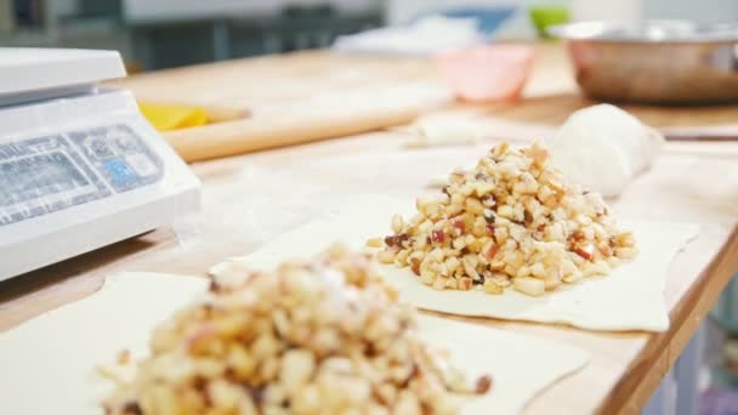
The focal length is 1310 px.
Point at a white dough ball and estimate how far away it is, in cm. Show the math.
Location: (603, 148)
Endpoints: (549, 148), (659, 147)
Size in the image = √((659 - 549)² + (148 - 147)²) = 110 px
Physical size ≈ 11.5 cm
Distance = focal length · physical size / size in the image = 1310 · 11.5 / 110 = 137.0 cm
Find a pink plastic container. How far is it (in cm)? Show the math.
Location: (487, 70)
Endpoints: (442, 73), (529, 69)
Size in the image = √((529 - 442)² + (73 - 69)²) = 87 px
Physical size ≈ 12.6 cm
Distance = focal length · physical size / size in the image = 1310 · 12.6 / 87 = 189.7 cm
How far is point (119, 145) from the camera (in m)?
1.236
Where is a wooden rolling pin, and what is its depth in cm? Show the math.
Location: (306, 123)
Endpoints: (175, 147), (449, 96)
Size in the image = √((449 - 175)² + (147 - 96)²) = 279 px
Physical size ≈ 35.0 cm
Distance = focal length · physical size / size in the image = 1310 · 35.0 / 279 = 164.3 cm
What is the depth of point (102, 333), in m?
1.083
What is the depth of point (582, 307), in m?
1.099
